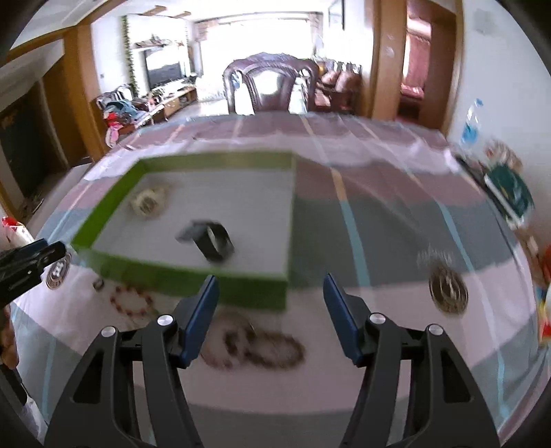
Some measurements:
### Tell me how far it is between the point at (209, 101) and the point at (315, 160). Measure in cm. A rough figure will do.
459 cm.

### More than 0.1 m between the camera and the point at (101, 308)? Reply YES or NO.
YES.

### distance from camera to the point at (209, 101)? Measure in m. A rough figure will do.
3.94 m.

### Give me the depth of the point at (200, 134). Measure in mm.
547 mm.

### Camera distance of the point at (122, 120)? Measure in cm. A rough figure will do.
212 cm.

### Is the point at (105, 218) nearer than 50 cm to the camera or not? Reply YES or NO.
YES.

